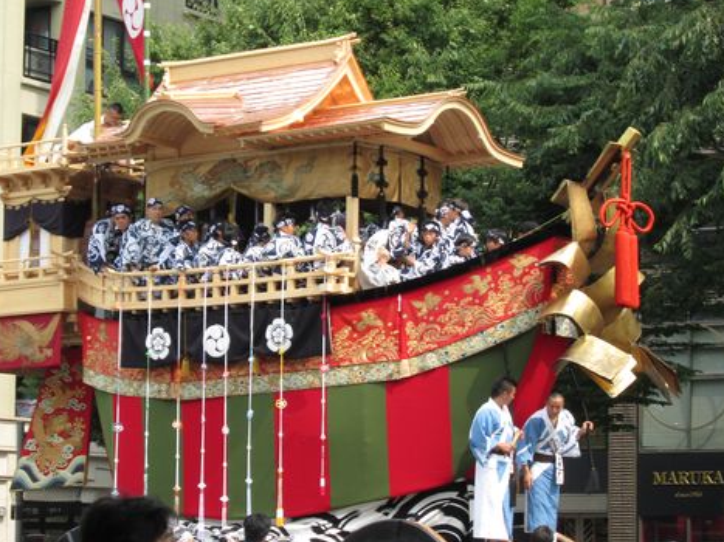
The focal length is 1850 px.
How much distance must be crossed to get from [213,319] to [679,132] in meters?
5.72

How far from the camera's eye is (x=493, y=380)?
16.3m

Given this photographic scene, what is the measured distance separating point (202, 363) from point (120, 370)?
47.9 inches

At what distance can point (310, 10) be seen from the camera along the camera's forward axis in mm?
28253

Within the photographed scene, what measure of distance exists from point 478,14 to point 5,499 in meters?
14.8

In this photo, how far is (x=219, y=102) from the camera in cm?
1810

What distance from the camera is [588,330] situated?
52.1 feet

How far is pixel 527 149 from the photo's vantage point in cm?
2398

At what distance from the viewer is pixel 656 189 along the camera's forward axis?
20.8m

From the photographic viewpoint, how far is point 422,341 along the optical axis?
54.0ft

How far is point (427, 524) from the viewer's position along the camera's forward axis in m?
16.5

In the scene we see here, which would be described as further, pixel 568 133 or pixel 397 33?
pixel 397 33

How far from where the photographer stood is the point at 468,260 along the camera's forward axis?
639 inches

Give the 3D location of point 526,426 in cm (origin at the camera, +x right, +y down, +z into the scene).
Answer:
(142, 135, 1604)

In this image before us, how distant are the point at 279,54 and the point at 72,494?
16354mm

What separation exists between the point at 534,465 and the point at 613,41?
700 cm

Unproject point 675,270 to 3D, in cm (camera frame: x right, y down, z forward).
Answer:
(369, -1, 2186)

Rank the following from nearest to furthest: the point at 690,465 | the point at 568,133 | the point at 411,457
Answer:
the point at 411,457 → the point at 568,133 → the point at 690,465

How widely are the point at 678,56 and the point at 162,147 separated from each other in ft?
19.9

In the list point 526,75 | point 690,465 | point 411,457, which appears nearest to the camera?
point 411,457

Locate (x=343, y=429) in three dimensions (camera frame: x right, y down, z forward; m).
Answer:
(-0.17, 1.44, 16.76)

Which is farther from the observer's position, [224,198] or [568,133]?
[568,133]

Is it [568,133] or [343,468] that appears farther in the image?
[568,133]
